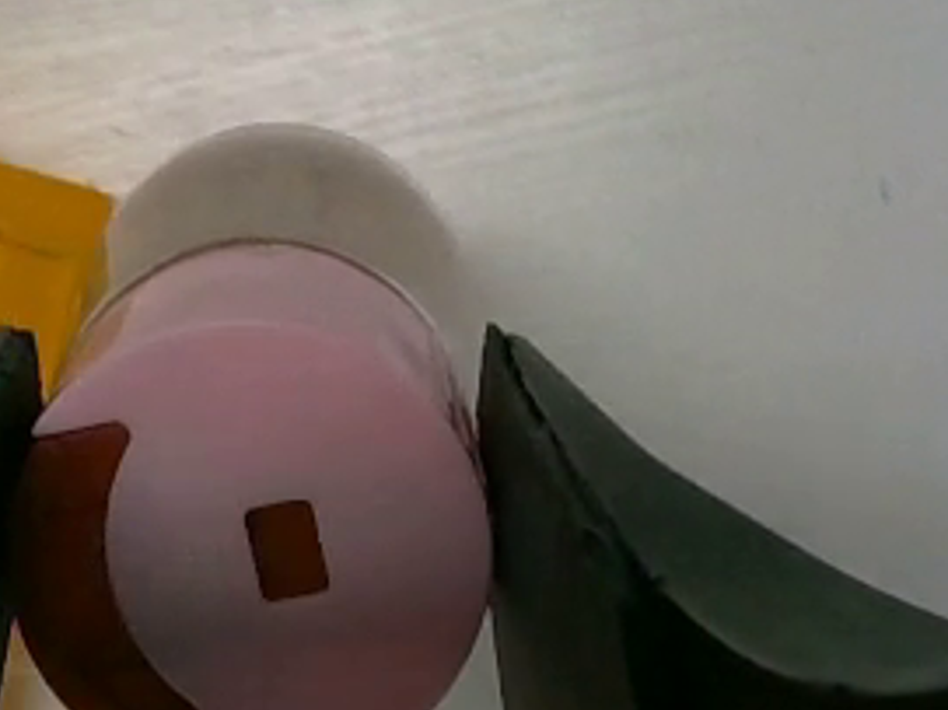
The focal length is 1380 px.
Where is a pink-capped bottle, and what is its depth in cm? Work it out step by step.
Pixel: (253, 508)
Edge pixels: (33, 458), (474, 458)
Span in the image = 474 - 33 = 441 px
Physical span ≈ 3.9 cm
Depth = focal length × physical span / span in the image = 1380 × 3.9 / 441 = 12.2 cm
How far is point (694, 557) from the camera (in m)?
0.086
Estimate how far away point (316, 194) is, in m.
0.156
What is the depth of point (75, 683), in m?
0.125
